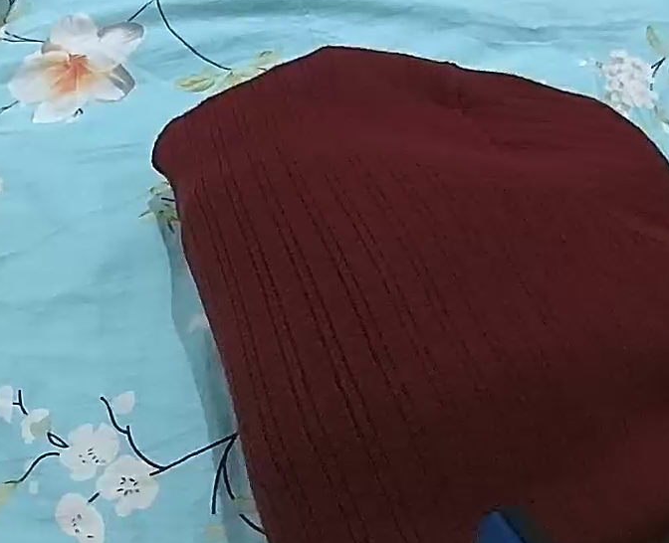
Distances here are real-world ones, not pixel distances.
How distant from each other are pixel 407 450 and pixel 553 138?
0.185 m

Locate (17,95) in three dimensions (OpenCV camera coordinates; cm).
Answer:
(-22.7, -13.6, 39.7)

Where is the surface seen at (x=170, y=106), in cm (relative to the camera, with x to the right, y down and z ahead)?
(-10.4, -11.0, 38.3)

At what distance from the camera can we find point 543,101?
1.014 feet

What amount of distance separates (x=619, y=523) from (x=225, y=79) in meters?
0.348

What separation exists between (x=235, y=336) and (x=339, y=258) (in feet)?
0.145

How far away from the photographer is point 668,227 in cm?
24.4

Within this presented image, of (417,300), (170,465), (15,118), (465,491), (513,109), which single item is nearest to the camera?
(465,491)

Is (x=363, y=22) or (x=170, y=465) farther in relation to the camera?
(x=363, y=22)

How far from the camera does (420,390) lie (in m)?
0.177

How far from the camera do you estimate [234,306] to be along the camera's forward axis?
8.26 inches

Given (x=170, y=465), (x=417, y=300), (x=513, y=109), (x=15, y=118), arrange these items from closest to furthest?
(x=417, y=300), (x=170, y=465), (x=513, y=109), (x=15, y=118)

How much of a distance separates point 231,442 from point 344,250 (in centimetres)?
9.1

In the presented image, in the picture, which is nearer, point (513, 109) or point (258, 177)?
point (258, 177)

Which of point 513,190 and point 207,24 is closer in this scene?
point 513,190

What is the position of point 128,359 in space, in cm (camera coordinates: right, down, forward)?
(-9.2, 3.9, 26.2)

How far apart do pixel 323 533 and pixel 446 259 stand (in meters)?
0.099

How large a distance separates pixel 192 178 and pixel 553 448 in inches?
7.11

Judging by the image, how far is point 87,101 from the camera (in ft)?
1.283

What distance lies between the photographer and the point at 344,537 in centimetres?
15.9

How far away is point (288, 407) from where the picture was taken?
0.181 meters

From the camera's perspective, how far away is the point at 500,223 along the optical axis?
0.729 ft

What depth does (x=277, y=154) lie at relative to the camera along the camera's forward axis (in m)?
0.248
